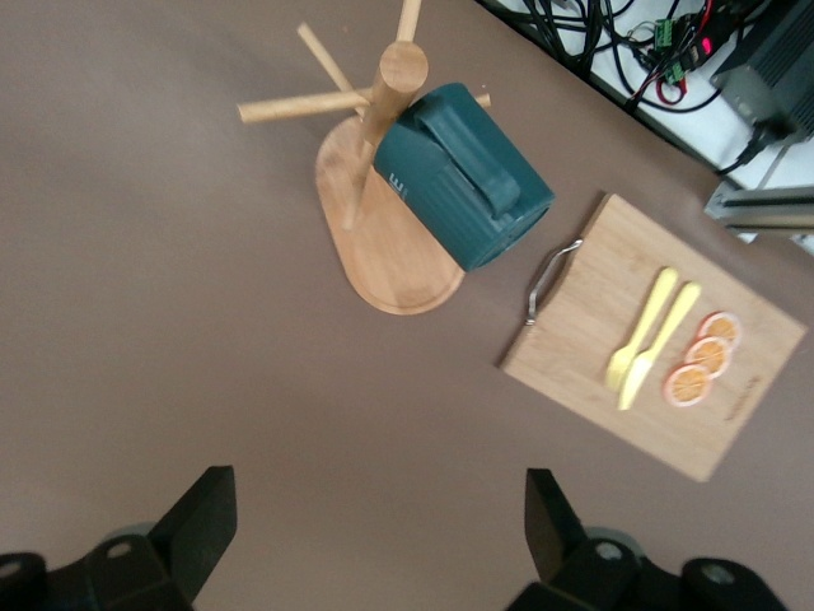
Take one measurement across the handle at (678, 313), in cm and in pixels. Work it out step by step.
Real size ≈ 10.1 cm
Endpoints: (654, 358), (695, 283)
Apparent size = √((695 − 654)² + (358 − 283)²) = 85 px
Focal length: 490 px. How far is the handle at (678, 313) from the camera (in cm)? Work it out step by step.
Distance = focal length × real size / apparent size = 490 × 10.1 / 85 = 58.2 cm
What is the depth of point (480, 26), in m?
0.522
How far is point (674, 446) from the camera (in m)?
0.633
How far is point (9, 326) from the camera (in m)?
0.500
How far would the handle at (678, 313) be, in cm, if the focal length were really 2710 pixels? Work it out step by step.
Distance = focal length × real size / apparent size = 2710 × 10.1 / 85 = 322.0 cm
